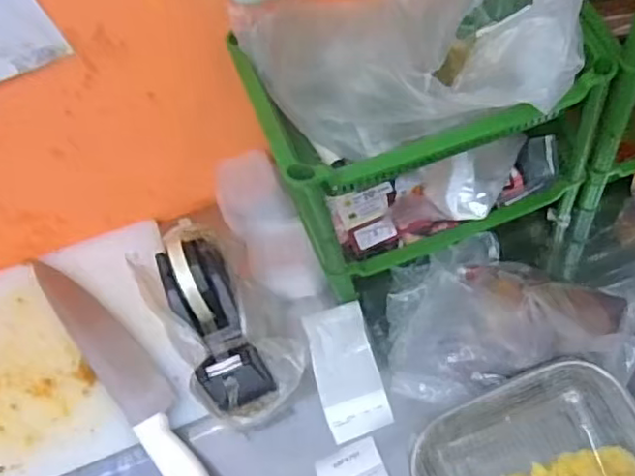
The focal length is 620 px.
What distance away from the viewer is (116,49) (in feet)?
1.984

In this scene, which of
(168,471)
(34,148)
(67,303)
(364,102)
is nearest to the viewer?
(364,102)

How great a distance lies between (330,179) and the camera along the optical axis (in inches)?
20.39

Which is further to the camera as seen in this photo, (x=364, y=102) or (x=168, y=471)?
(x=168, y=471)

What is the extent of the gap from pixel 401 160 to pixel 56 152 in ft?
1.132

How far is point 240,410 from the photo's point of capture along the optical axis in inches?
25.05

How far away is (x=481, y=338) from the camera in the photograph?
0.572 meters

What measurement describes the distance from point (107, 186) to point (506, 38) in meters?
0.445

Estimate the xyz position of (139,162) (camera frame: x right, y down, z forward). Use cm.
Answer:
(-17.4, -7.2, 71.7)

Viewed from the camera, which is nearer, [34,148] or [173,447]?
[173,447]

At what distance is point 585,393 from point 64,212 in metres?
0.567

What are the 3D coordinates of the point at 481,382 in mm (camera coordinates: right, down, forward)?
(158, 139, 570)

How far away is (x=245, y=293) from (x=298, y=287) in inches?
2.95

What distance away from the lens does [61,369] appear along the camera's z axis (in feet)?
2.305

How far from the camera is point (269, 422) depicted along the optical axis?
0.643 metres

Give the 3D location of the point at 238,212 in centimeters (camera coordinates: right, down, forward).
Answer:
(-7.8, -2.3, 70.7)

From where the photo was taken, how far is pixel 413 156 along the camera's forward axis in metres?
0.527

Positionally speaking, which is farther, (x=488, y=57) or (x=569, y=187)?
(x=569, y=187)

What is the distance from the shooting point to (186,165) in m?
0.738

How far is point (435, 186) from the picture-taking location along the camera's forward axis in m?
0.657

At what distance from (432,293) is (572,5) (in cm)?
28.4

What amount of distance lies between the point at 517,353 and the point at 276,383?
0.815ft

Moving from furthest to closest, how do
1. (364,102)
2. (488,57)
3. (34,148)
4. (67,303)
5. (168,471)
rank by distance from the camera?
(67,303)
(34,148)
(168,471)
(364,102)
(488,57)
